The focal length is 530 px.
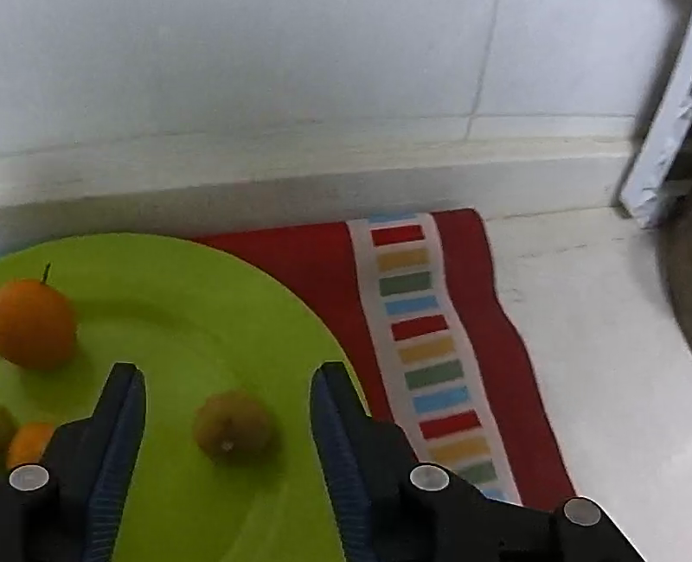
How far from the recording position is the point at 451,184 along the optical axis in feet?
0.932

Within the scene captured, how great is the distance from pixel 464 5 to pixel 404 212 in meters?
0.114

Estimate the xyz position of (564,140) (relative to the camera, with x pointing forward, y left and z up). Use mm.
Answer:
(298, -136, 80)

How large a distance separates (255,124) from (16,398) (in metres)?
0.168

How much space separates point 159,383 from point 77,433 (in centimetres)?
12.7

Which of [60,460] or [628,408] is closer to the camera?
[60,460]

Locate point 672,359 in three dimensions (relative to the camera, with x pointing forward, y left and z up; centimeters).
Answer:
(26.2, -18.9, -4.7)

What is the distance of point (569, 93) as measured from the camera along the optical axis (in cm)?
27.9

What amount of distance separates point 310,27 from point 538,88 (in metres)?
0.137

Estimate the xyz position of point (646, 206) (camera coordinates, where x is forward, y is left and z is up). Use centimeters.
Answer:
(31.4, -20.4, 4.3)

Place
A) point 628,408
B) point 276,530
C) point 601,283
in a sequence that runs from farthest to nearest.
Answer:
point 601,283
point 628,408
point 276,530

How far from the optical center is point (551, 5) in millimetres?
232

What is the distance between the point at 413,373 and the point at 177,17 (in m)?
0.184

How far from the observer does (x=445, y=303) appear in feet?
0.851

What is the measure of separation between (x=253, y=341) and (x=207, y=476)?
0.061 m

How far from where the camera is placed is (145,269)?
234 millimetres

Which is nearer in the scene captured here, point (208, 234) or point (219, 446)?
point (219, 446)

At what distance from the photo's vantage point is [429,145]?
0.275 metres

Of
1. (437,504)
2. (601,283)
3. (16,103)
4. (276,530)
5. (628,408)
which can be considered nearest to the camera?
(437,504)

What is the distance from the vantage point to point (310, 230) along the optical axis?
263mm

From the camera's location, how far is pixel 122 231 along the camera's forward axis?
0.247 meters

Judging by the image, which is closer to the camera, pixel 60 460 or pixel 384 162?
pixel 60 460

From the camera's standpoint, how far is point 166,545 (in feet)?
0.558
